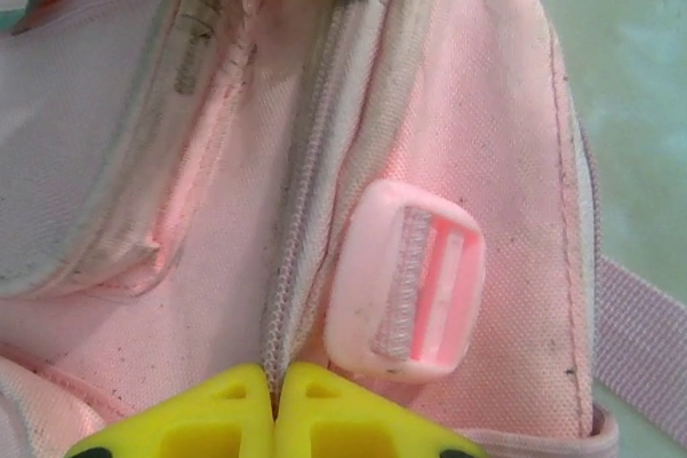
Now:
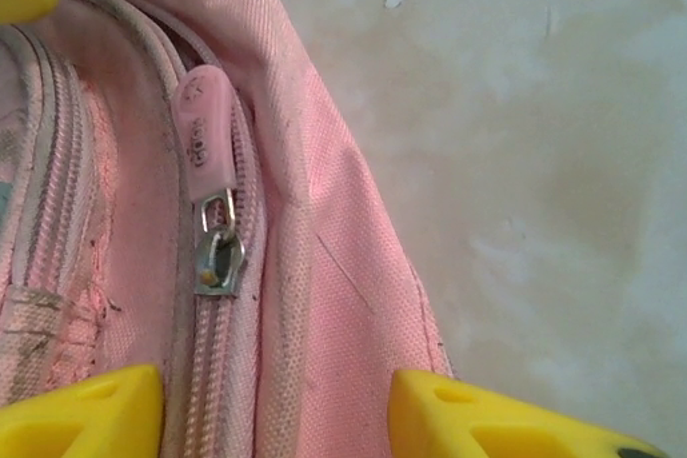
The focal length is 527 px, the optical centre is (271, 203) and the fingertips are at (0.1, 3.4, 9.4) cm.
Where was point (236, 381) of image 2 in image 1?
[357, 55]
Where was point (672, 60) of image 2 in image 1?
out of view
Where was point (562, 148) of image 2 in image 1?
out of view
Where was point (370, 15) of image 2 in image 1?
out of view
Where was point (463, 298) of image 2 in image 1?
[602, 83]
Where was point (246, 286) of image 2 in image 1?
out of view
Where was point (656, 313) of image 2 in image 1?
out of view
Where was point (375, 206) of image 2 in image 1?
out of view
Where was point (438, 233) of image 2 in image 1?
[583, 23]
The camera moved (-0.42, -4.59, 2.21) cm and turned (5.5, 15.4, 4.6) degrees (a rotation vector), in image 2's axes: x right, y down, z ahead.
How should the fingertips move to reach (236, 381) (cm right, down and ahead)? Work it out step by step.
Match in image 1: (357, 55)
Lens distortion: small
With the camera's turn undone = (357, 55) rotated by (-5.5, -15.4, -4.6) degrees = (204, 108)
Parallax in y = 108 − 381 = -273 px
Pixels from centre = 108 − 203 = -95 px
Depth = (focal length × move down − pixels from centre × move ahead) ÷ parallax = (527 × (-4.59) − (-95) × 2.21) ÷ (-273) = (-2418.93 − (-209.95)) ÷ (-273) = -2208.98 ÷ (-273) = 8.1 cm
Right of the camera = (x − centre x) × depth ÷ focal length = (236 − 271) × 8.1 ÷ 527 = -0.5 cm
Down from the camera = (y − centre y) × depth ÷ focal length = (381 − 203) × 8.1 ÷ 527 = 2.7 cm
From the fingertips = (right, down, depth) − fingertips = (-0.5, 2.7, 8.1) − (0.1, 3.4, 9.4) = (-0.6, -0.7, -1.3) cm
Between the fingers? maybe
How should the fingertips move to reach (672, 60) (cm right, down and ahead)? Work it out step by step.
Match in image 1: out of view, so can't triangulate
Depth by eye ≈ 11.7 cm
Right of the camera ≈ 9.1 cm
Down from the camera ≈ -3.2 cm
From the fingertips = (right, down, depth) − fingertips = (9.1, -3.2, 11.7) − (0.1, 3.4, 9.4) = (9.0, -6.6, 2.3) cm
Between the fingers? no
